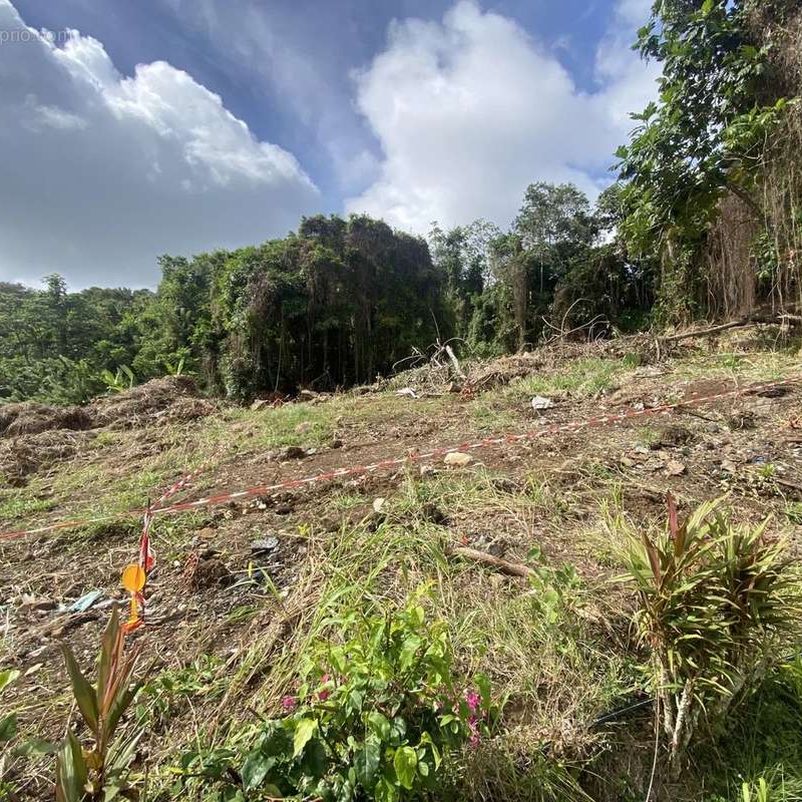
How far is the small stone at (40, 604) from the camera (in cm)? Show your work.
Edge pixels: (19, 602), (57, 605)
Actual size ≈ 16.0 cm
Size in pixels = √((57 - 19)² + (605 - 602)²) = 38 px
Focal length ≈ 430 px
Distance = focal length × actual size / size in pixels = 430 × 16.0 / 38 = 181.1 cm
